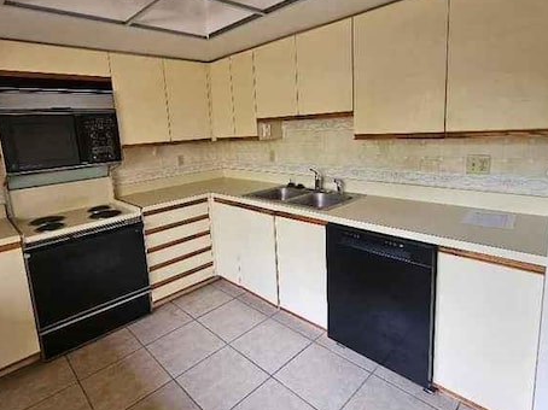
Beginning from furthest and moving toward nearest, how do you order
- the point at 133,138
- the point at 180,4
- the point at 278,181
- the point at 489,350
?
1. the point at 278,181
2. the point at 133,138
3. the point at 180,4
4. the point at 489,350

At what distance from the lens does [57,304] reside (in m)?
2.05

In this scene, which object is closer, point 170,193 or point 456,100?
point 456,100

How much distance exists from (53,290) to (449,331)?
2287 millimetres

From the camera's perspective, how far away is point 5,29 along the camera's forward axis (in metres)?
1.70

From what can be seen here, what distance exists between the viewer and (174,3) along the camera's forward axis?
192cm

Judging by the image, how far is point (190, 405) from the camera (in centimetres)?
179

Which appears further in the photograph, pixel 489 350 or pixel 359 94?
pixel 359 94

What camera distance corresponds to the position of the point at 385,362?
6.45ft

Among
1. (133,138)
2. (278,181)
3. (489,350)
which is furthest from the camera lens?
(278,181)

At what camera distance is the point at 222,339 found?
2291mm

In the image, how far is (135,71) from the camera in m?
2.45

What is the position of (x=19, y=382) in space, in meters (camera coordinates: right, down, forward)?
(-1.54, 1.06, 1.93)

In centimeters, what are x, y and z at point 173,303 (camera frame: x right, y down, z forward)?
(-87, 82, 274)

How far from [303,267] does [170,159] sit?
5.72 feet

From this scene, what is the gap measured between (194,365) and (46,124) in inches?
73.6

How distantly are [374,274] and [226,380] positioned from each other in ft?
3.46

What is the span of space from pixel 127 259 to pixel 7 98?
1331 mm

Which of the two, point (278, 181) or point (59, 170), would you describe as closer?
point (59, 170)

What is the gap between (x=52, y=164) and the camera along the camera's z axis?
2.11 m

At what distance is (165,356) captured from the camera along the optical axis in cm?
214

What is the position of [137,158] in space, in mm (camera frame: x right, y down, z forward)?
(-1287, -443, 2861)

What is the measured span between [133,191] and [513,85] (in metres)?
2.80
